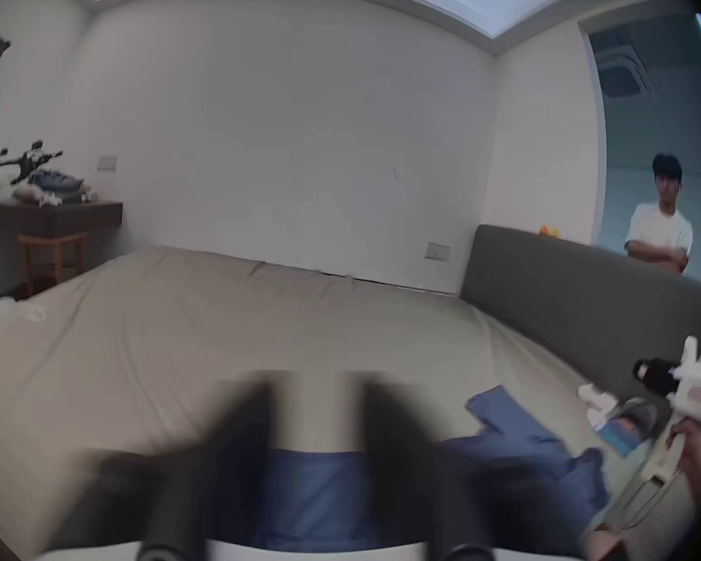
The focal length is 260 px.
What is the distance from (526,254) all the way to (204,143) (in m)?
1.776

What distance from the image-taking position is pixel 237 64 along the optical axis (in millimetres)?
982

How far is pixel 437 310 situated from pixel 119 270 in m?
1.451

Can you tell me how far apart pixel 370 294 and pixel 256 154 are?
3.074 ft

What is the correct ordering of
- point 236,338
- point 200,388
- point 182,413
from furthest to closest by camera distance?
point 236,338, point 200,388, point 182,413

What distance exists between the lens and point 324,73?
1.107 metres

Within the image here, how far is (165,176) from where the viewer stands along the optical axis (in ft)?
3.592

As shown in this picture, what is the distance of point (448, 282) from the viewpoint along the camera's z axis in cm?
163.1

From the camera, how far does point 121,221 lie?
3.594 feet

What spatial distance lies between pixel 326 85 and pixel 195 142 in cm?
79.2

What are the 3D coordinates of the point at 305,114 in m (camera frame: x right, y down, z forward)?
(-0.218, -0.882, 1.164)

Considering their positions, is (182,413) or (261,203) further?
(261,203)

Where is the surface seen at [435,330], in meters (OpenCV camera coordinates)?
(0.336, 0.197, 0.974)

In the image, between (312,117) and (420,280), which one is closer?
(312,117)

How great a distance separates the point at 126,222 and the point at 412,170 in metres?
1.750

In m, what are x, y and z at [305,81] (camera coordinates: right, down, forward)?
(-0.215, -1.079, 1.103)

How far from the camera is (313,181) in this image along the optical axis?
50.52 inches

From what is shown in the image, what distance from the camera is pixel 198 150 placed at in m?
1.096

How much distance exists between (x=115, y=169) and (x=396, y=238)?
178.5cm

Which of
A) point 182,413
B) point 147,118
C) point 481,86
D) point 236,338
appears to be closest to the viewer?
point 182,413

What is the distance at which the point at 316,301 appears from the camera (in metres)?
1.007

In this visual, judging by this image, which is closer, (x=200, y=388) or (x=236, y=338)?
(x=200, y=388)

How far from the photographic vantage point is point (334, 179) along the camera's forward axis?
1.305m
